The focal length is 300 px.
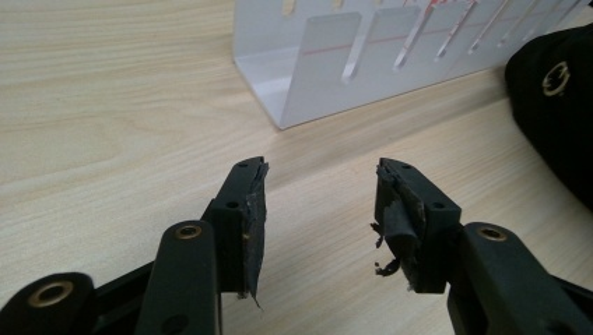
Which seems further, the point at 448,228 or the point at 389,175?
the point at 389,175

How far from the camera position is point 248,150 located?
6.39 inches

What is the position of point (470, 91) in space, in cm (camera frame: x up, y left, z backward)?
(6.2, -14.1, -24.4)

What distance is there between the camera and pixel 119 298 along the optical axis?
0.063 m

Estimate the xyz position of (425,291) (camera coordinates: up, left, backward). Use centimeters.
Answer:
(-3.3, -3.4, -8.0)

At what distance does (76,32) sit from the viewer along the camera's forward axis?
182mm

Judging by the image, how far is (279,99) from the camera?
0.184m

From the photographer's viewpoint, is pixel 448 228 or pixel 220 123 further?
pixel 220 123

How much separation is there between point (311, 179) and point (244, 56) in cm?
9.6

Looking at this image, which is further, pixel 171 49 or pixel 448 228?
pixel 171 49

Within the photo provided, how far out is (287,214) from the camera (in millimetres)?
147

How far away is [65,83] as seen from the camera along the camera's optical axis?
0.525ft

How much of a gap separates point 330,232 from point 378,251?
25 mm

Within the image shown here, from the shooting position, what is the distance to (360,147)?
0.182 meters

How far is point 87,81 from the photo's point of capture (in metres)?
0.164

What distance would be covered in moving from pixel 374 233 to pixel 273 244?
2.01 inches

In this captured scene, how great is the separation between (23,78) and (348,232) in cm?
18.4
